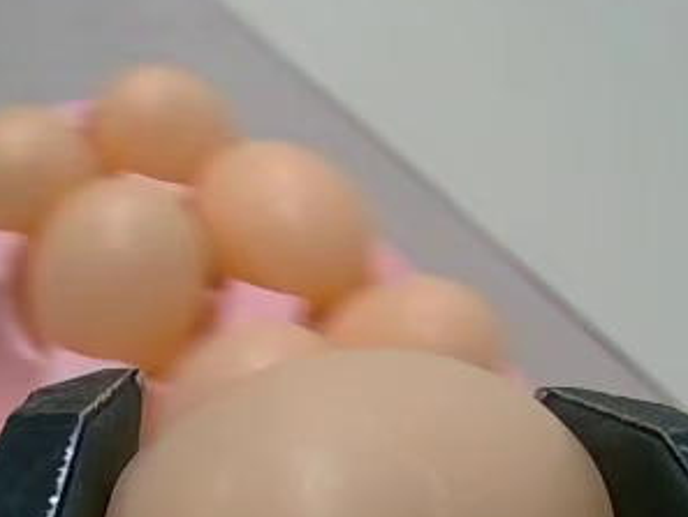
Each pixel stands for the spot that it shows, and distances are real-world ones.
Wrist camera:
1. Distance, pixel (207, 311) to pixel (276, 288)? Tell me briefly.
That's roughly 0.019 m.
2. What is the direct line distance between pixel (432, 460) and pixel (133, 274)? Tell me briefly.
My estimate is 0.125 m.
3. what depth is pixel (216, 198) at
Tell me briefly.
Estimated at 0.217 m.
